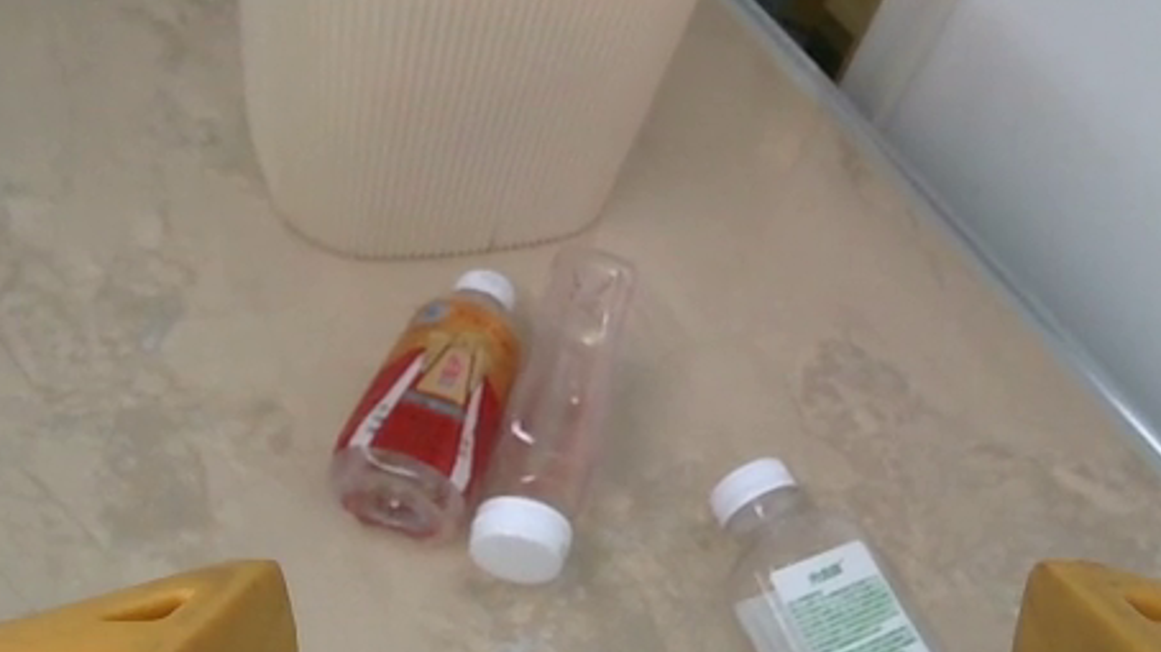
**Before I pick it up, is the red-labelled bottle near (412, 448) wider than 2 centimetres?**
Yes.

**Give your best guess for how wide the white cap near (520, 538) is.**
About 4.0 centimetres, judging by the image.

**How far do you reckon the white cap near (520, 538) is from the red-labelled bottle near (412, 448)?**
Roughly 5.6 centimetres.

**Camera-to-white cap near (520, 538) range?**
Its depth is about 39.8 centimetres.

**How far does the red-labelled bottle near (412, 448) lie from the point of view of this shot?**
Its depth is about 40.1 centimetres.

